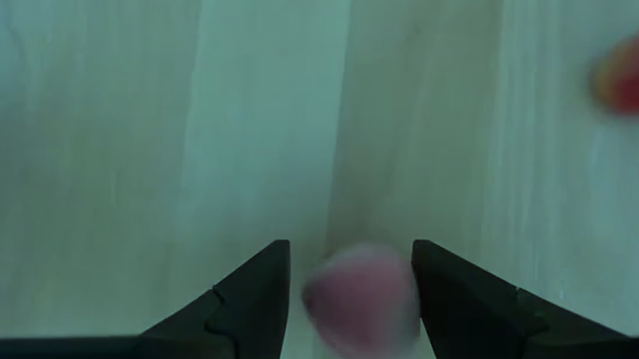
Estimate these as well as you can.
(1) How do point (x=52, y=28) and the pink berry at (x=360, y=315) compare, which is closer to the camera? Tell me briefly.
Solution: Looks like the pink berry at (x=360, y=315).
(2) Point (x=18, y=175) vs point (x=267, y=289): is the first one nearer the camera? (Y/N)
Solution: N
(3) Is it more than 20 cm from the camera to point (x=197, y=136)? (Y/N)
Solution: N
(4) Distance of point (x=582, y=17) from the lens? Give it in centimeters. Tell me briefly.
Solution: The depth is 12.3 cm.
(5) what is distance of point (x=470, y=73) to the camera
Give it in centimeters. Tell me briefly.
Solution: Maybe 12.2 cm.
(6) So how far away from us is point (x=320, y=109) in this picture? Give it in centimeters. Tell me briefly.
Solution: That's 12.1 cm.
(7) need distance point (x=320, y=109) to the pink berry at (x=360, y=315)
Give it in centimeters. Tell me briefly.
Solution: Just about 6.3 cm.
